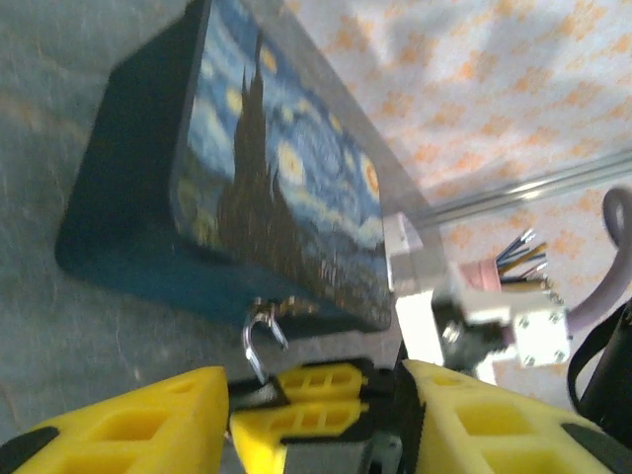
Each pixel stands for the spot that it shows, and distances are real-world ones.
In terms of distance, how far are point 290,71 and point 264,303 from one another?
0.406ft

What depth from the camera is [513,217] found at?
80.4cm

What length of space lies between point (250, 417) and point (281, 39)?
35.8 centimetres

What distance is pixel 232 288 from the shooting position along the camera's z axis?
0.547ft

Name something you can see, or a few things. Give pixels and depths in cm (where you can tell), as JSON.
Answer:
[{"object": "tin", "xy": [138, 188], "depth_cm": 13.2}, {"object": "shackle", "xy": [255, 338]}]

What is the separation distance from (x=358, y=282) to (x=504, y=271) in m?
0.362

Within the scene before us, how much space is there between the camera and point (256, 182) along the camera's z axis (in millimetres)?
157

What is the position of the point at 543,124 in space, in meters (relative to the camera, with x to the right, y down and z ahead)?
(0.394, -0.191, 0.652)

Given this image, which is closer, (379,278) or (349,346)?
(379,278)

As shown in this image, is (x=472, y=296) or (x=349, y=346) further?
(x=349, y=346)

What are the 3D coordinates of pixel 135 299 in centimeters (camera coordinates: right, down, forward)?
(-8.2, 2.9, 18.1)

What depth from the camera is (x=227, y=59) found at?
16.1 centimetres

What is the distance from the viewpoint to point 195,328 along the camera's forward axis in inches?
8.13

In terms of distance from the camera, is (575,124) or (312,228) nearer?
(312,228)

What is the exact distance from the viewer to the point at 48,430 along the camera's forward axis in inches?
2.49

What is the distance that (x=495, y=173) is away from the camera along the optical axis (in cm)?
76.7

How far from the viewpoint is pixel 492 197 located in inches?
32.06

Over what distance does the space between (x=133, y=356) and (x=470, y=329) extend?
142 mm
